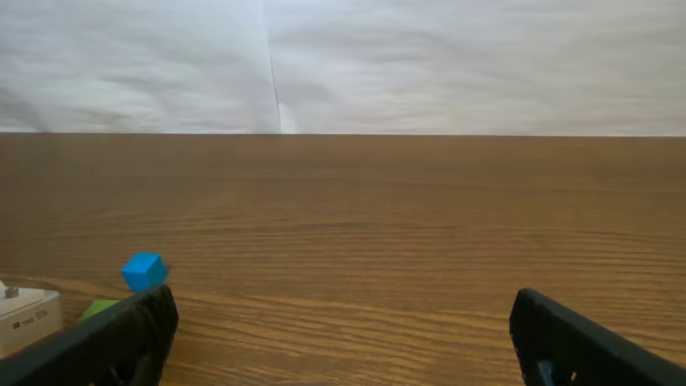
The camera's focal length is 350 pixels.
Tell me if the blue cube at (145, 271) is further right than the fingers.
No
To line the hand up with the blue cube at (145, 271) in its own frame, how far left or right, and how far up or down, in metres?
left: 0.189, down: 0.145
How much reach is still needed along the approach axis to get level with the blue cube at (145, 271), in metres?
0.180
